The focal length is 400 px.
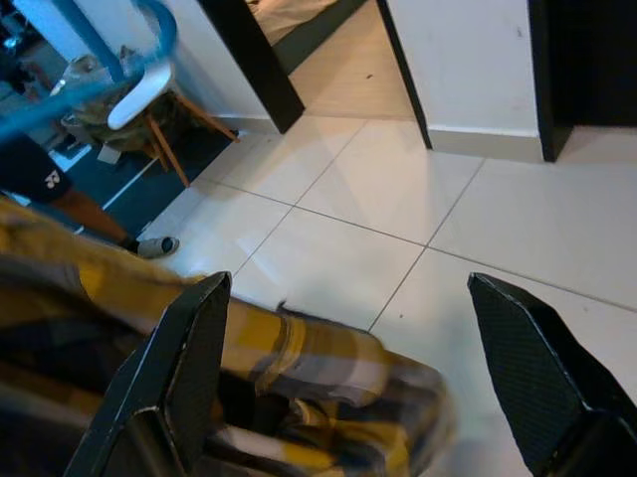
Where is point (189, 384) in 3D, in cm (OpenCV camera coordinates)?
(-2.5, 2.9, 7.7)

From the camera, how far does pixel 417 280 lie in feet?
3.136

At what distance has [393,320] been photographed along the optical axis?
920mm

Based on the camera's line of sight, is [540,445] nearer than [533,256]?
Yes

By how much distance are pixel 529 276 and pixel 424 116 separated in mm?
518

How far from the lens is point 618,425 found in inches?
2.49

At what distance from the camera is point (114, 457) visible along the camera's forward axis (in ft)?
0.205

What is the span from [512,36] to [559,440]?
961 millimetres

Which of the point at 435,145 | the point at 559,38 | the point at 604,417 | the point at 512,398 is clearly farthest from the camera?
the point at 435,145

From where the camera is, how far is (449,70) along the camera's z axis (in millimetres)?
969

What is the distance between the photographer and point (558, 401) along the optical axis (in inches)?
2.83

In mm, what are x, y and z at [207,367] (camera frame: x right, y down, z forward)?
(-24, 29, 86)

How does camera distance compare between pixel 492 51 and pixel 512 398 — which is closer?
pixel 512 398

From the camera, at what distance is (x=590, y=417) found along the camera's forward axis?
65 mm

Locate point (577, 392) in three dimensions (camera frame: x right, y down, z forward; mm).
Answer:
(44, 27, 68)

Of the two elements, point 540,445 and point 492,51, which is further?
point 492,51

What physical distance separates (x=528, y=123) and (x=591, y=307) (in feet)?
1.440

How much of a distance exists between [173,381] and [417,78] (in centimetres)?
110.0

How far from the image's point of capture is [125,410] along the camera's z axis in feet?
0.215

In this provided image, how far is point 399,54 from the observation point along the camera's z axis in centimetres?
101.6

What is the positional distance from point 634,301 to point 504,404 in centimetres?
86.6

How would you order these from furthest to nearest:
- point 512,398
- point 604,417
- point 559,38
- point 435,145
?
1. point 435,145
2. point 559,38
3. point 512,398
4. point 604,417
